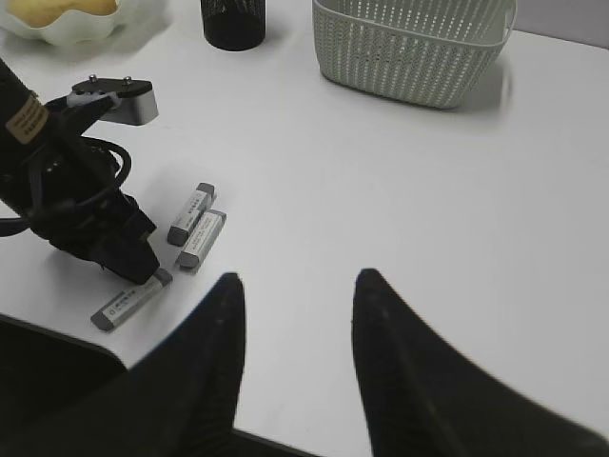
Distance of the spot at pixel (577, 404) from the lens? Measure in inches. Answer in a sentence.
It's 12.4 inches away.
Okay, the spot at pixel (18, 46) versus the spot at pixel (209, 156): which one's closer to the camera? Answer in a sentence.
The spot at pixel (209, 156) is closest.
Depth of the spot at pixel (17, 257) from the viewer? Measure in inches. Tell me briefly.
Close to 14.3 inches.
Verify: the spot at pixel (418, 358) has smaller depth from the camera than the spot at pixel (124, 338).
Yes
